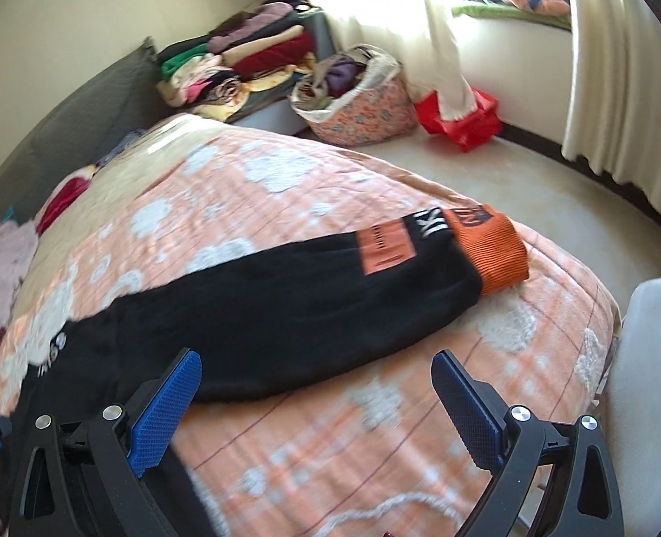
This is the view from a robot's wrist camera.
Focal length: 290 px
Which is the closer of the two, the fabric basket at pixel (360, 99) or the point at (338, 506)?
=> the point at (338, 506)
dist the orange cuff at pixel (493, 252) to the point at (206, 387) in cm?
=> 22.0 centimetres
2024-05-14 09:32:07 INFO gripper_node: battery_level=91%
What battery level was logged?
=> The logged battery level was 91%.
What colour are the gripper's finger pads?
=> Blue
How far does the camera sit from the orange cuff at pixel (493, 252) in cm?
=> 17.6 centimetres
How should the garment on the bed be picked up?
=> Pinch a fold of the fabric gently and lift slowly so it doesn't snag the bed cover.
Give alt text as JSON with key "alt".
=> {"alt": "A garment laid on a bed with a floral cover, with piled clothes and a full basket behind it"}
